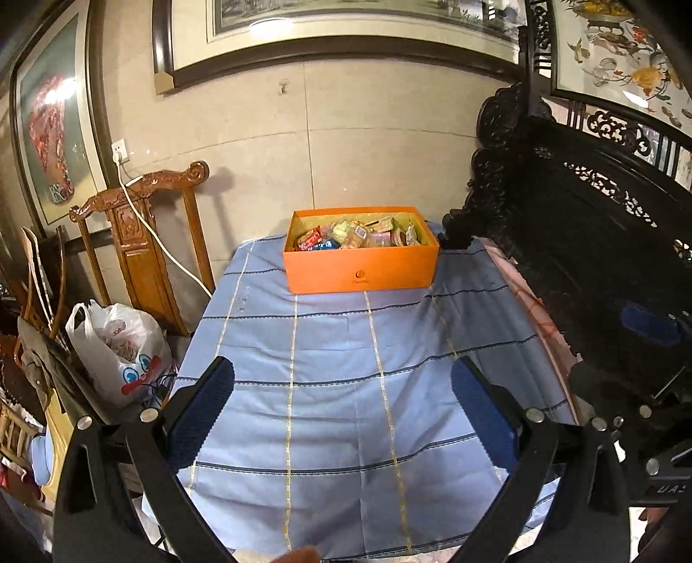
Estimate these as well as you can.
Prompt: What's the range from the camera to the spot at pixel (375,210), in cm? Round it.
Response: The spot at pixel (375,210) is at a depth of 69 centimeters.

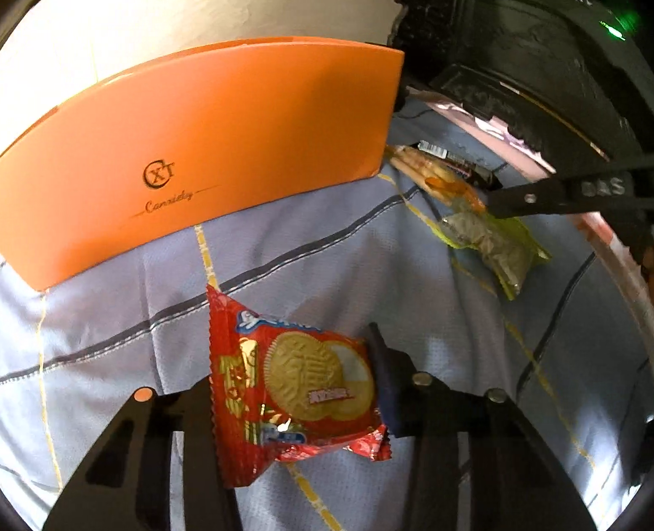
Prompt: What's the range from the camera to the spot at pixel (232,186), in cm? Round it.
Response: The spot at pixel (232,186) is at a depth of 16 centimeters.

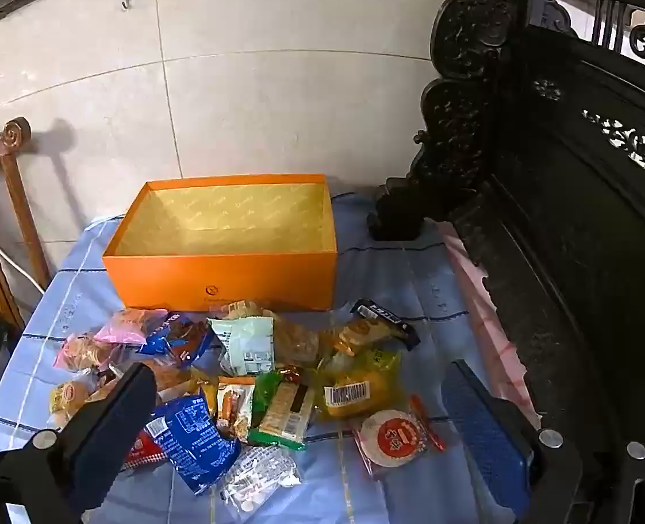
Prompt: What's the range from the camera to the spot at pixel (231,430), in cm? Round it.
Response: The spot at pixel (231,430) is at a depth of 34 centimeters.

